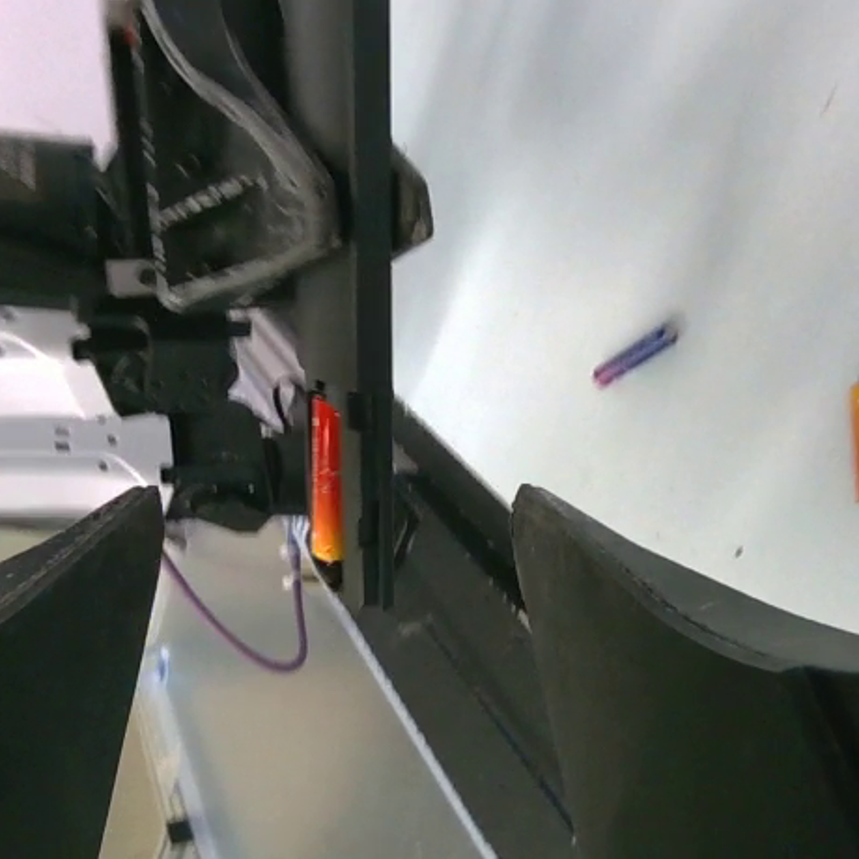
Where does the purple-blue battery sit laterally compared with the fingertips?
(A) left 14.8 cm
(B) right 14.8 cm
B
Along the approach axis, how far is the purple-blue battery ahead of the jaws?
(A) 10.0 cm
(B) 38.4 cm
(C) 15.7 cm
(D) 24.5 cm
C
